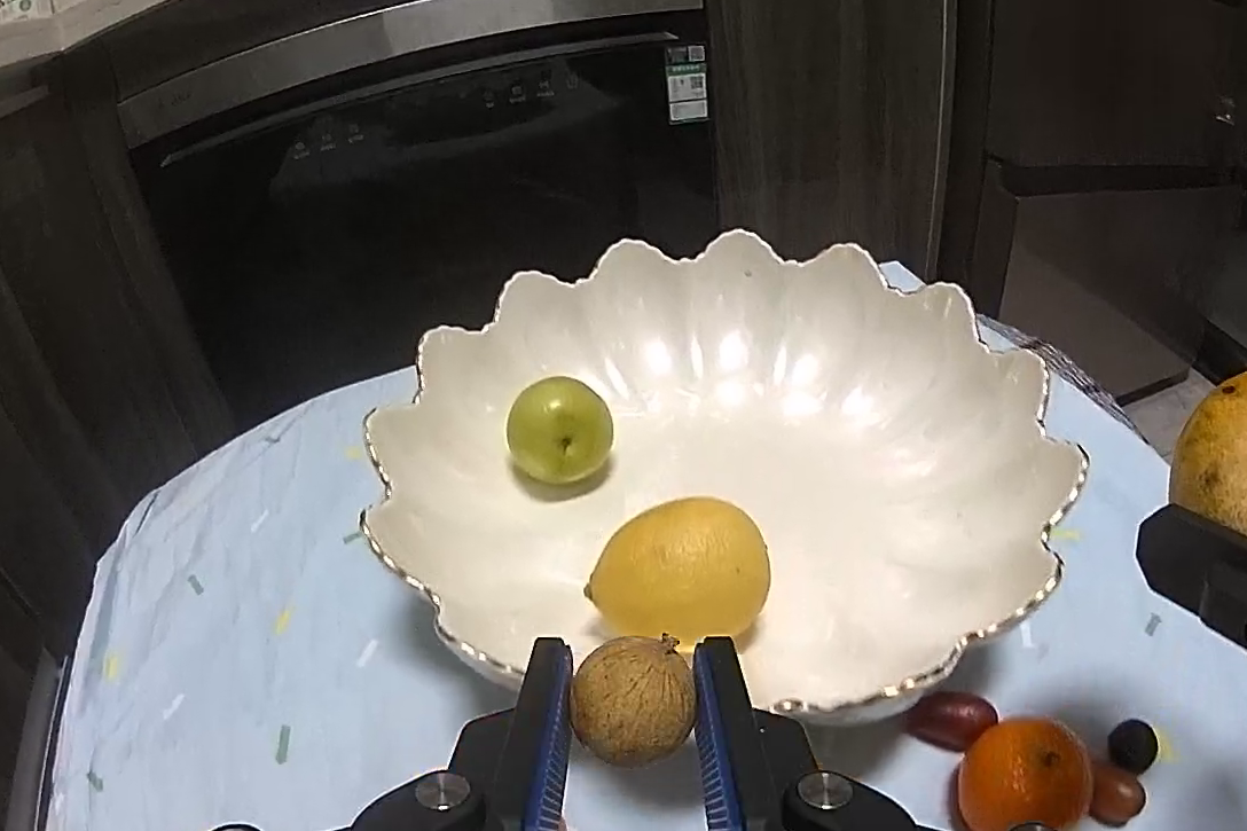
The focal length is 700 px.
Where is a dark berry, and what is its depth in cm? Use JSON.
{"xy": [1132, 742], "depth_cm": 19.3}
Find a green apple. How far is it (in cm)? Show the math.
Location: (559, 430)
Edge pixels: (559, 376), (559, 486)
Size in the image = 486 − 376 = 110 px
Actual size ≈ 4.9 cm
Depth = focal length × actual size ÷ size in the image = 700 × 4.9 ÷ 110 = 31.2 cm
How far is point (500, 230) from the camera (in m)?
0.697
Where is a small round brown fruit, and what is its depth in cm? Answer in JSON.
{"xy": [634, 702], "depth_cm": 10.7}
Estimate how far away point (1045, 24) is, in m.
0.593
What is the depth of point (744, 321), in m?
0.379
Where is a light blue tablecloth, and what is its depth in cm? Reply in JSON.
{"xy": [238, 619], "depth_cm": 28.5}
